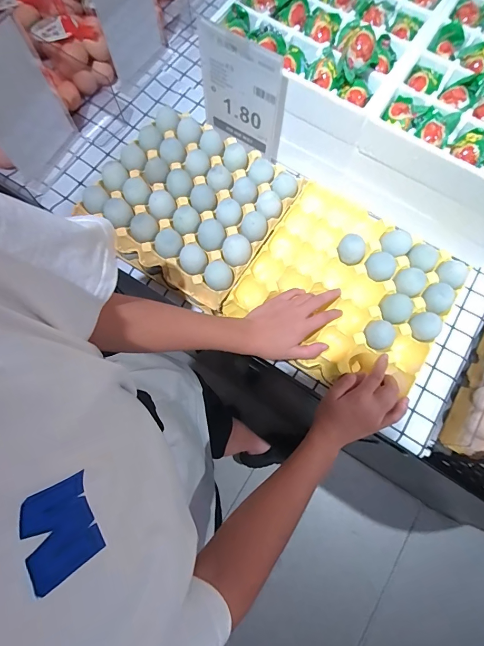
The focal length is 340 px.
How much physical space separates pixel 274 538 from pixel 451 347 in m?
0.43

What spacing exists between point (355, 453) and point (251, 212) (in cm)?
110.4

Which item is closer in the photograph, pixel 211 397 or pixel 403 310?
pixel 403 310

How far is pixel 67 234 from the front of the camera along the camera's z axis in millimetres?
283

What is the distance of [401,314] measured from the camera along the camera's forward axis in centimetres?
50.4

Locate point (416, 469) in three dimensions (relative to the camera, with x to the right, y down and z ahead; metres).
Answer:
(0.631, 0.532, 1.241)

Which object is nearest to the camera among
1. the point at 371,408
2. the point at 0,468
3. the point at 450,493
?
the point at 0,468

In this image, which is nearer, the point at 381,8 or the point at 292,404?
the point at 381,8

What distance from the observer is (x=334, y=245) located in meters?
0.57

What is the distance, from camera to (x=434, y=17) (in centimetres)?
55.8

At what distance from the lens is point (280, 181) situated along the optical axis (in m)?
0.57

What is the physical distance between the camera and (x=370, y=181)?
0.60 metres

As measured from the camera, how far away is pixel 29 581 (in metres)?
0.18

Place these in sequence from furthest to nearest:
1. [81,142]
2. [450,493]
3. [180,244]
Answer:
[450,493] > [81,142] > [180,244]

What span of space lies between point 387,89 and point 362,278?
0.935 feet

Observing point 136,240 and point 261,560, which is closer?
point 261,560

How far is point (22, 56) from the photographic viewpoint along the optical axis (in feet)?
2.12

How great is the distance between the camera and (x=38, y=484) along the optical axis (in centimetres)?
19.4

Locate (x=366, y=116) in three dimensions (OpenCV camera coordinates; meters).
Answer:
(0.186, -0.307, 0.510)

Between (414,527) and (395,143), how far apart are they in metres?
1.32

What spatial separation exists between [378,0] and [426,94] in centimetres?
19.9

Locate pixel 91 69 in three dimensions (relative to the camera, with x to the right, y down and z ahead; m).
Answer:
(-0.301, -0.505, 0.684)

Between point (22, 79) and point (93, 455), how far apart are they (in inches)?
31.65
